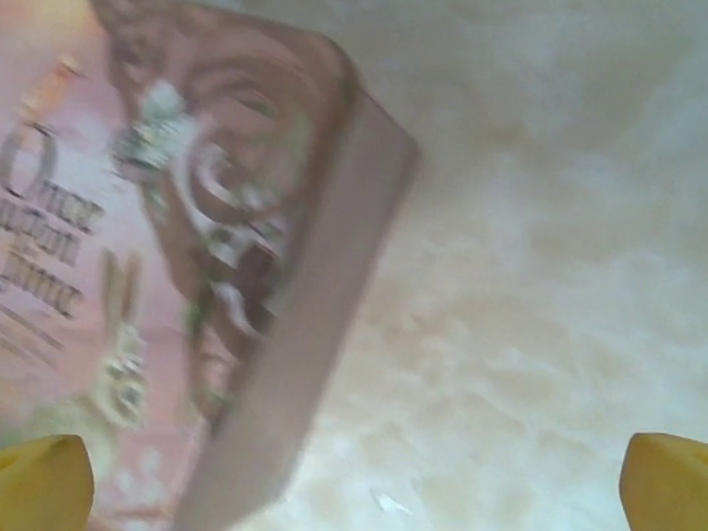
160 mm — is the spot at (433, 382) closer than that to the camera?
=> No
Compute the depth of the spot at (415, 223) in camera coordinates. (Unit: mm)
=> 233 mm
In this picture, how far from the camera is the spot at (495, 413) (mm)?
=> 214 mm
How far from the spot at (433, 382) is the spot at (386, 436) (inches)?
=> 1.2 in
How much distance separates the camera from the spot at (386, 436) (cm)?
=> 22.9 cm
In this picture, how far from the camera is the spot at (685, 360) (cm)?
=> 19.3 cm
